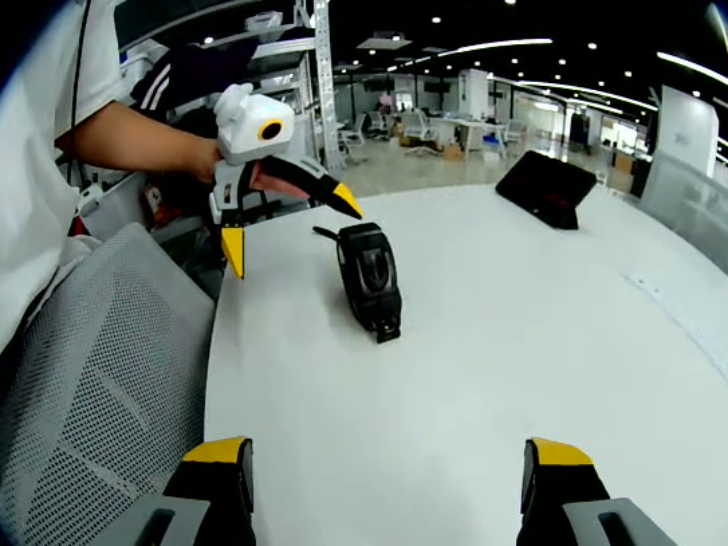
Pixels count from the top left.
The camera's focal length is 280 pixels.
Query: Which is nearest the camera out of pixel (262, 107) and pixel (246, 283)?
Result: pixel (262, 107)
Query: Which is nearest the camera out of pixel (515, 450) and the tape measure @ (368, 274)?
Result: pixel (515, 450)
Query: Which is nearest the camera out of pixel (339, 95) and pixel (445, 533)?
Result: pixel (445, 533)
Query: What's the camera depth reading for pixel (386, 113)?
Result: 471.5 cm
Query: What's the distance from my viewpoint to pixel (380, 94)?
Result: 472.8 cm
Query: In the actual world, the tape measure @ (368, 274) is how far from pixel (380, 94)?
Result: 567.0 cm
